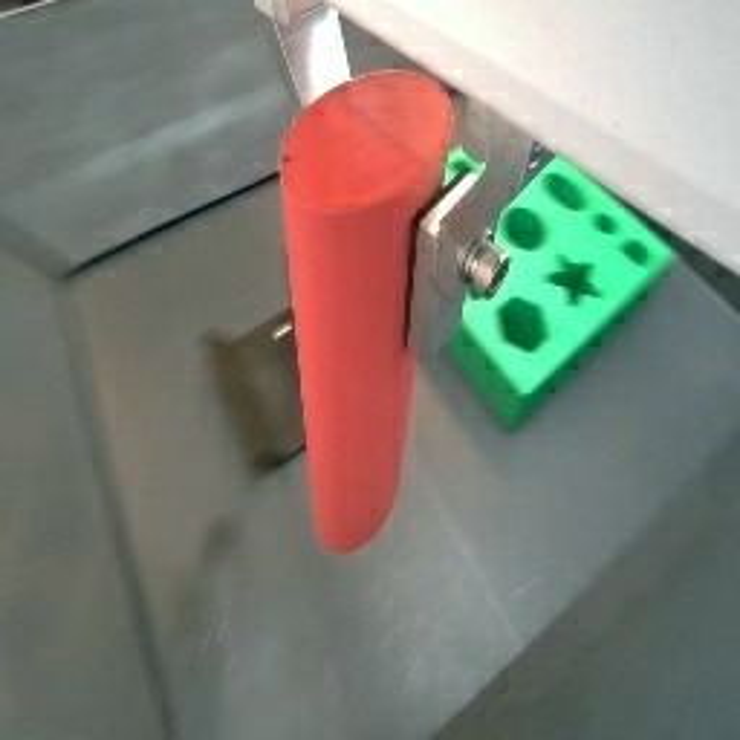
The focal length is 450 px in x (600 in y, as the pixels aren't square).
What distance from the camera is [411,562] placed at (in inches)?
15.04

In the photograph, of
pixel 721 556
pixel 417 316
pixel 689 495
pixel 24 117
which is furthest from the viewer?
pixel 24 117

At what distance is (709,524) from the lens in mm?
362

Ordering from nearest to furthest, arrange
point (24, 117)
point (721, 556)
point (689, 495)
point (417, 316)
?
point (417, 316), point (721, 556), point (689, 495), point (24, 117)

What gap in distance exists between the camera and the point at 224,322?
494 mm

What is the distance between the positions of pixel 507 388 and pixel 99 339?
423 millimetres

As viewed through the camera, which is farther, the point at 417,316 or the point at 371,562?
the point at 371,562

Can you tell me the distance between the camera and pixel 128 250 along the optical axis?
541mm

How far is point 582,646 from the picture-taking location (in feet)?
1.068

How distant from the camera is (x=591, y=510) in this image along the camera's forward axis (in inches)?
15.80

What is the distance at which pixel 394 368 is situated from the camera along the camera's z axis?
138 millimetres

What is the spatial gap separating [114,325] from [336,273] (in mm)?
463

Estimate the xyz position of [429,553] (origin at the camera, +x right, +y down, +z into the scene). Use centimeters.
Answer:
(5.8, 11.8, 38.5)

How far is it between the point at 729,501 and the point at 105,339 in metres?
0.602

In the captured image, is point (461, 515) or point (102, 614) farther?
point (461, 515)

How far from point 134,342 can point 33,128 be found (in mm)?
221

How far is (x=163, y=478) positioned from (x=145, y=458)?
2.6 cm

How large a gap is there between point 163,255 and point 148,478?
21.9cm

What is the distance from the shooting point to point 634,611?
0.329 meters

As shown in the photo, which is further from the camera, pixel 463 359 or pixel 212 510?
pixel 463 359

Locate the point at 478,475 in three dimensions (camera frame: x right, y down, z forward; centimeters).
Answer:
(10.8, 7.3, 41.6)

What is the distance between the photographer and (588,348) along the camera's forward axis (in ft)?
1.465

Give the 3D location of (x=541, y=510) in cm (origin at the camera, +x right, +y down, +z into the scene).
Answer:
(16.1, 9.4, 40.2)
